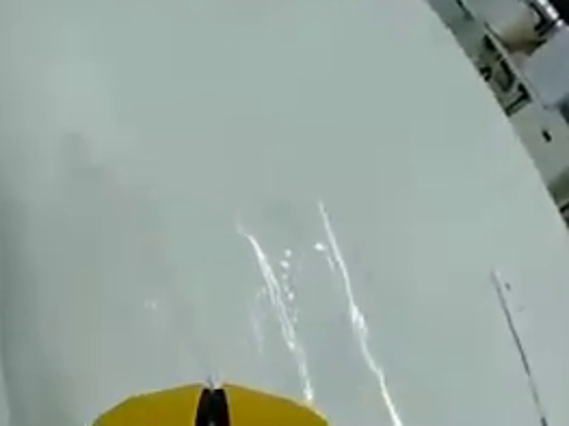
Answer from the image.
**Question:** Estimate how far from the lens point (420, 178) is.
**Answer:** 17.4 in

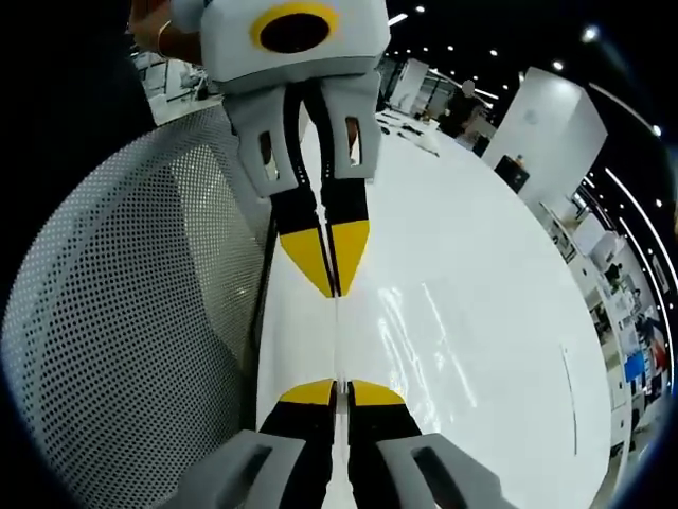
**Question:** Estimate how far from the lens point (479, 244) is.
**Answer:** 15.3 in

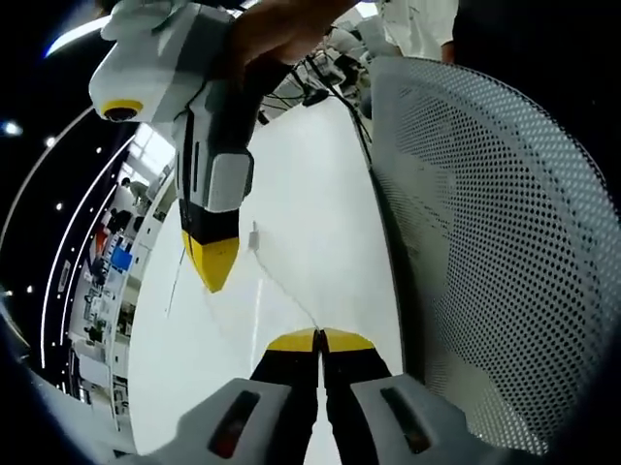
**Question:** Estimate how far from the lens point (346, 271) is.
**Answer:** 9.2 in

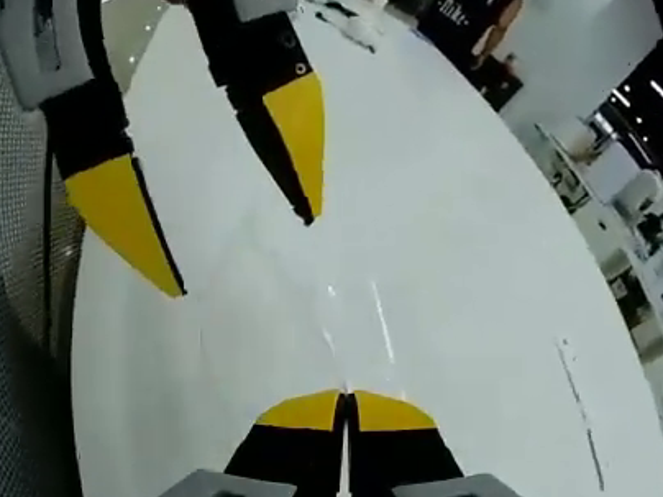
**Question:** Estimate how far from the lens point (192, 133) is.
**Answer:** 11.8 in

